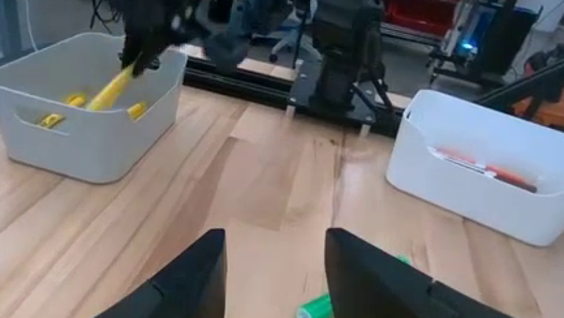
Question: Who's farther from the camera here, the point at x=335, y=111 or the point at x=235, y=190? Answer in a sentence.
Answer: Out of the point at x=335, y=111 and the point at x=235, y=190, the one further from the camera is the point at x=335, y=111.

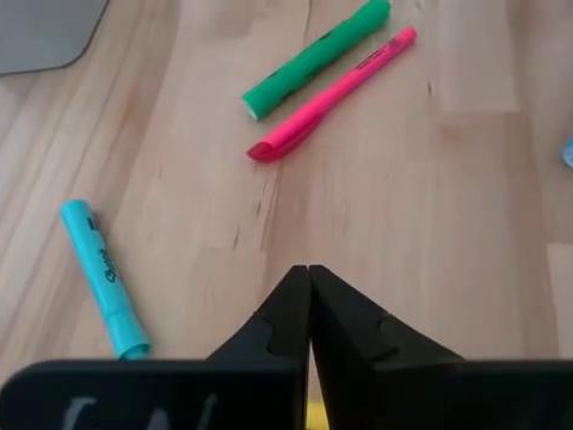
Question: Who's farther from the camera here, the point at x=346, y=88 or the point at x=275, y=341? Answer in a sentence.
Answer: Out of the point at x=346, y=88 and the point at x=275, y=341, the one further from the camera is the point at x=346, y=88.

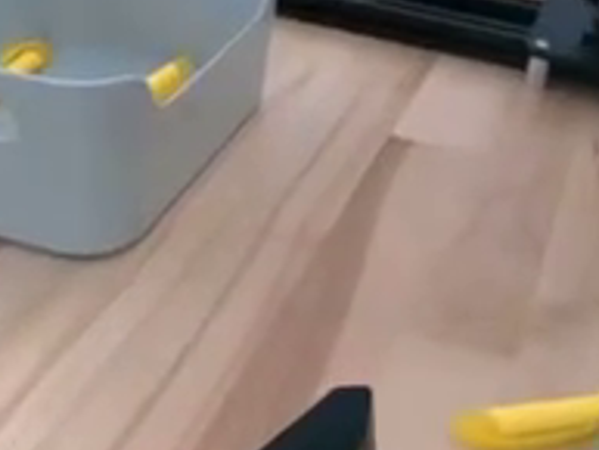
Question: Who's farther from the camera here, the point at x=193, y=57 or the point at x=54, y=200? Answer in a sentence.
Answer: Out of the point at x=193, y=57 and the point at x=54, y=200, the one further from the camera is the point at x=193, y=57.

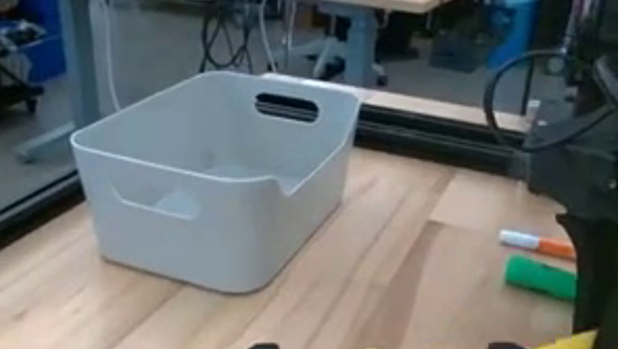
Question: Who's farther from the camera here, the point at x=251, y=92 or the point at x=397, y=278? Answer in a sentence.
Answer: Out of the point at x=251, y=92 and the point at x=397, y=278, the one further from the camera is the point at x=251, y=92.

